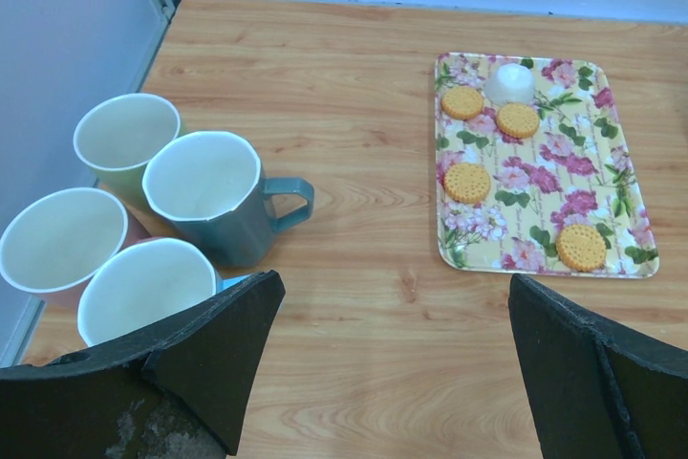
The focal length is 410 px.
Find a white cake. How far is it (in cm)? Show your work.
Pixel: (511, 81)
Edge pixels: (483, 85), (534, 82)
Size in the image = sqrt((534 - 483)^2 + (85 - 82)^2) = 51 px
True size: about 5.8 cm
Depth = focal length * true size / size in the image = 410 * 5.8 / 51 = 46.6 cm
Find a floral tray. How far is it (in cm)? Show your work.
Pixel: (564, 184)
Edge pixels: (437, 165), (632, 165)
Size in the image = 632 - 437 = 195 px
True size: about 21.2 cm
Depth = focal length * true size / size in the image = 410 * 21.2 / 195 = 44.6 cm
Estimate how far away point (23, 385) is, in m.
0.048
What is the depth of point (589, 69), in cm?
52.0
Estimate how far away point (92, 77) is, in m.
0.468
